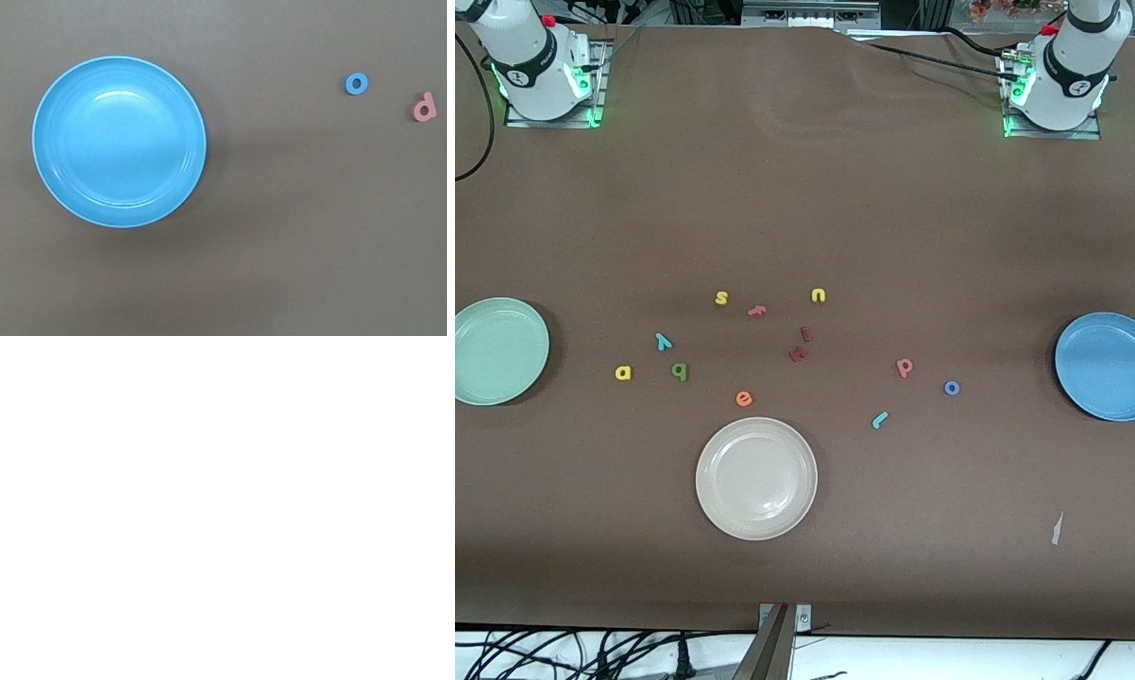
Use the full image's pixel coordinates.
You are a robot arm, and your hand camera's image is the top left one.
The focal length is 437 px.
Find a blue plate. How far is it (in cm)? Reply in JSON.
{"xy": [120, 142], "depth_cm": 51.4}
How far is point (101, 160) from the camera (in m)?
0.52
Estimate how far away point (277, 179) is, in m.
0.53
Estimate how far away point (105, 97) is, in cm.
50.0
